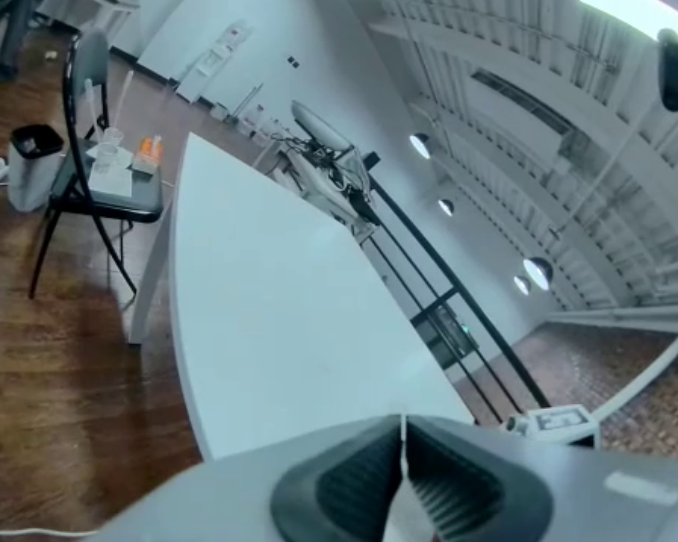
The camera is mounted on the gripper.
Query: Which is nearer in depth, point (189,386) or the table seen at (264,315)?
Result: point (189,386)
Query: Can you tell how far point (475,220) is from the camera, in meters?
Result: ~4.335 meters
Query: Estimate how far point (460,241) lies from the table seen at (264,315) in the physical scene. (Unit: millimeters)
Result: ~5000 millimeters
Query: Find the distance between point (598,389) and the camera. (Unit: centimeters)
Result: ~103.5 centimeters
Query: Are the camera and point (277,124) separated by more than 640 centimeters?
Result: nope
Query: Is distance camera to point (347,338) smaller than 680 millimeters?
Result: yep
